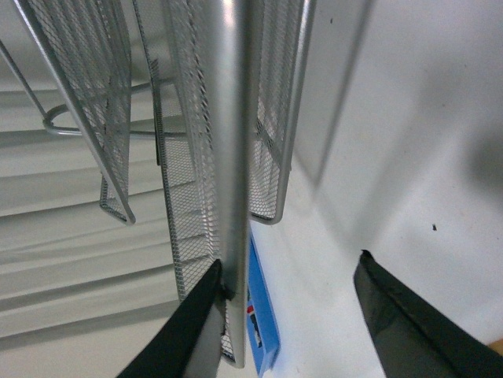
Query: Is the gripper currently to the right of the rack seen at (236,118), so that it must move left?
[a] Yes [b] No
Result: a
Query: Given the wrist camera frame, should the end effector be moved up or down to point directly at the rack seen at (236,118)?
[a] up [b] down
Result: a
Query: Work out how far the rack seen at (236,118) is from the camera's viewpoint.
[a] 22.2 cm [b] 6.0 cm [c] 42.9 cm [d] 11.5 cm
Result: b
